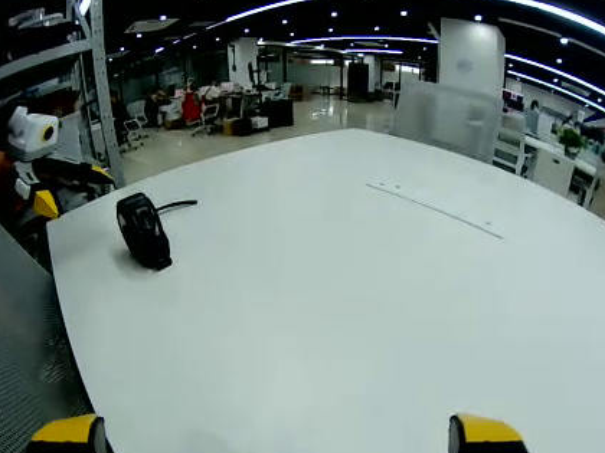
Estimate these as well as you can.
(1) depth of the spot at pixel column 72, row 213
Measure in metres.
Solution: 0.544 metres
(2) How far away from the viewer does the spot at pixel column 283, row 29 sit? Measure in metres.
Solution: 5.754 metres
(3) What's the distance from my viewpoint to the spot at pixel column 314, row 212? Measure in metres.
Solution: 0.505 metres
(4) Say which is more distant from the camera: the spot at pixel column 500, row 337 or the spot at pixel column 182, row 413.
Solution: the spot at pixel column 500, row 337
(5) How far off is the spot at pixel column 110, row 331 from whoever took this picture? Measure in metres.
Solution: 0.259 metres
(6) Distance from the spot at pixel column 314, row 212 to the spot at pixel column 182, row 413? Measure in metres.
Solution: 0.374 metres
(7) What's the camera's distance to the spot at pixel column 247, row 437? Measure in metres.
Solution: 0.176 metres
